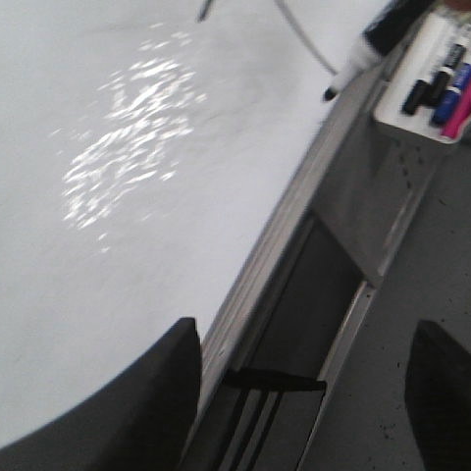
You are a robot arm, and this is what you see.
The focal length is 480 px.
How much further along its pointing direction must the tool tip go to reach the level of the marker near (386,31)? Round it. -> That'd be 10 centimetres.
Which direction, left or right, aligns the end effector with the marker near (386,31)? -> Right!
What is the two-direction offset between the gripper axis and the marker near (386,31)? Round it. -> The gripper should go 3 centimetres to the right and 7 centimetres up.
